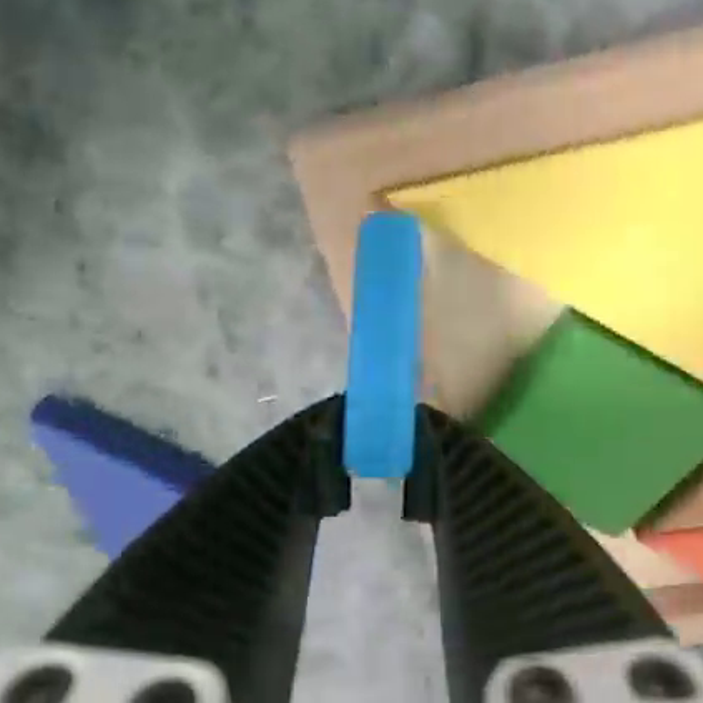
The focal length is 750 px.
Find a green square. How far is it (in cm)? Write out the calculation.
Location: (600, 421)
Endpoints: (533, 351), (680, 481)
Size in pixels = sqrt((680 - 533)^2 + (481 - 351)^2) = 196 px
Real size ≈ 3.6 cm
Depth = focal length * real size / size in pixels = 750 * 3.6 / 196 = 13.8 cm
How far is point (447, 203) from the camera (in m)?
0.11
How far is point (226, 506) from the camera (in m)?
0.10
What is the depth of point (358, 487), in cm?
15.9
